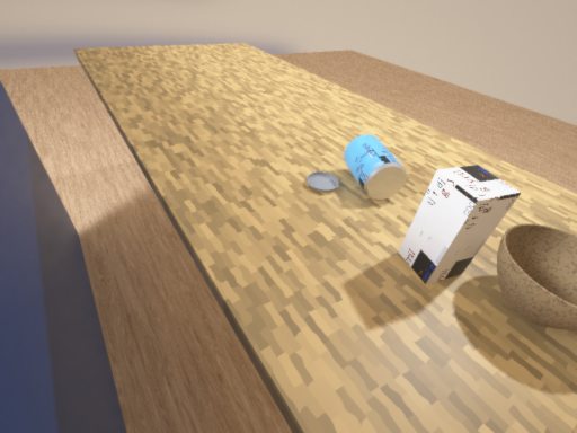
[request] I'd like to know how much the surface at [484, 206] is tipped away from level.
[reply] 90°
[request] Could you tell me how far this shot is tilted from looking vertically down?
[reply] 50°
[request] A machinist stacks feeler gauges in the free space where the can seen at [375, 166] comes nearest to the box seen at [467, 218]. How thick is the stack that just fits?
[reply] 10.7 cm
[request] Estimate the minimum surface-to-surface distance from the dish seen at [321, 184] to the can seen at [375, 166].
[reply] 2.8 cm
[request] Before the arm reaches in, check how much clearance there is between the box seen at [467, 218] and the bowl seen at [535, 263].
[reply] 1.5 cm
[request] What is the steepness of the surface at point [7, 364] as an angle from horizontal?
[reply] 90°
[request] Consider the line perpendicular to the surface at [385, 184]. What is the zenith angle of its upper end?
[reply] 90°
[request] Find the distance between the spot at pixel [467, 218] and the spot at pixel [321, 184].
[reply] 26.5 cm
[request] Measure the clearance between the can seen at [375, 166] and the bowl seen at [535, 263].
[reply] 16.5 cm
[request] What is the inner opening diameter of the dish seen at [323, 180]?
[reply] 5.7 cm
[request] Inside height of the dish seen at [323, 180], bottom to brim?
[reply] 0.7 cm
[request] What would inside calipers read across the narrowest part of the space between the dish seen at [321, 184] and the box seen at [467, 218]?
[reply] 15.4 cm
